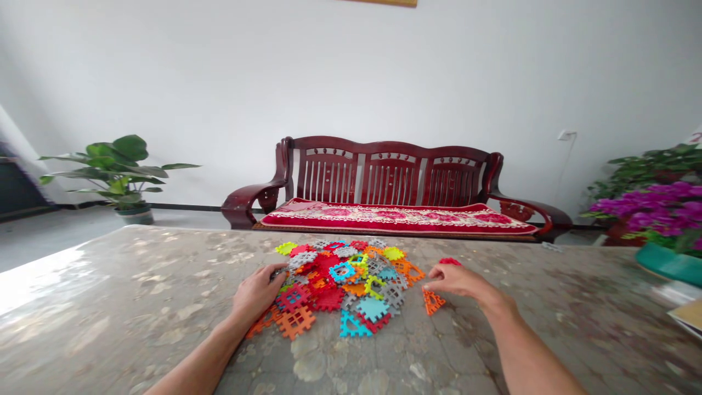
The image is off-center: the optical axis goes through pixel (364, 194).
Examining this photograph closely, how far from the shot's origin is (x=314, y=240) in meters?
0.57

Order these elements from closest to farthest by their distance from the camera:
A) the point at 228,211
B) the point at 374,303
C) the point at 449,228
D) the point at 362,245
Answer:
the point at 374,303 < the point at 362,245 < the point at 228,211 < the point at 449,228

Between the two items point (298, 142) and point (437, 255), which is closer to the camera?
point (437, 255)

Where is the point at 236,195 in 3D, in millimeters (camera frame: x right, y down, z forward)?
(-621, 5, 841)

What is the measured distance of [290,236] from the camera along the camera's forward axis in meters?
0.59

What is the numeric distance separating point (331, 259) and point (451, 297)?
0.986ft

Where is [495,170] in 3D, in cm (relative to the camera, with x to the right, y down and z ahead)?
(102.9, -25.8, 135.2)

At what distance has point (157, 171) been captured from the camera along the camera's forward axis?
114.3cm

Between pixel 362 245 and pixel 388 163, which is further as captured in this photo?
pixel 388 163

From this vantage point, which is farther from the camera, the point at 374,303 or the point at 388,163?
the point at 388,163

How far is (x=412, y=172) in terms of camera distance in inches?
54.85

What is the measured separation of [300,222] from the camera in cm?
91.7

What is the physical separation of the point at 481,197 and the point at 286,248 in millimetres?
1527

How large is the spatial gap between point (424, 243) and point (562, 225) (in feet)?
3.18

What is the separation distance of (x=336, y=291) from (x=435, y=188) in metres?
1.28

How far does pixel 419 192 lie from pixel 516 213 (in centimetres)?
66.4

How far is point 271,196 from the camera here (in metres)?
1.14

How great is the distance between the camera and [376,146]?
51.38 inches

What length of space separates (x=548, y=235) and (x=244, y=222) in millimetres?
1667

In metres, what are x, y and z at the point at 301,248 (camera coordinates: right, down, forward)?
(-0.181, 0.205, 0.501)

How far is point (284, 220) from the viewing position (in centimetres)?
92.7

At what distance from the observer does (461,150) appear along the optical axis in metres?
1.38

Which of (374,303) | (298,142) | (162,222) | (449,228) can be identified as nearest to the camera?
(374,303)
